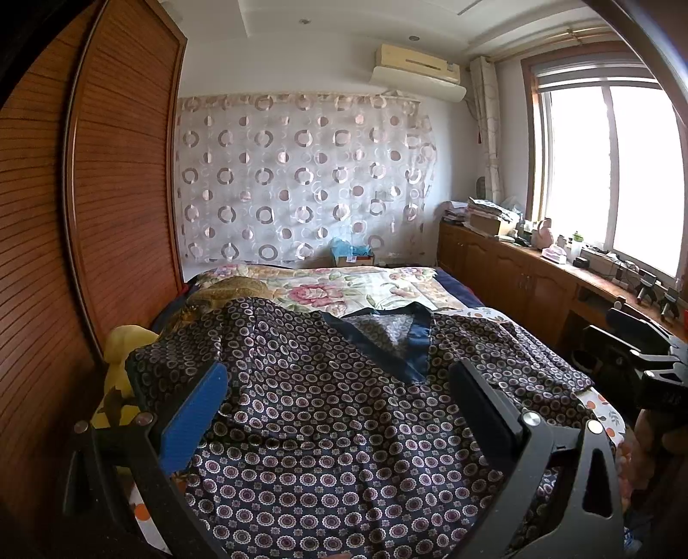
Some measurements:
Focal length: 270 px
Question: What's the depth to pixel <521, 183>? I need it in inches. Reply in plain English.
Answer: Pixel <521, 183> sits 61.5 in from the camera.

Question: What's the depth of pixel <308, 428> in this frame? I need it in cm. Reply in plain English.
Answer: Pixel <308, 428> lies at roughly 26.5 cm from the camera.

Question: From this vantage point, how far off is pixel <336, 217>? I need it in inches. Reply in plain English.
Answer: Relative to the camera, pixel <336, 217> sits at a depth of 80.6 in.

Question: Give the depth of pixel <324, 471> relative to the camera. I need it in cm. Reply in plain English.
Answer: Measured from the camera, pixel <324, 471> is 21.6 cm away.

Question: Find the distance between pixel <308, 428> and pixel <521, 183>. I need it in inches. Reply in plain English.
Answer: The vector from pixel <308, 428> to pixel <521, 183> has a length of 85.5 in.

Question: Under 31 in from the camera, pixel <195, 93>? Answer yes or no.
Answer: no

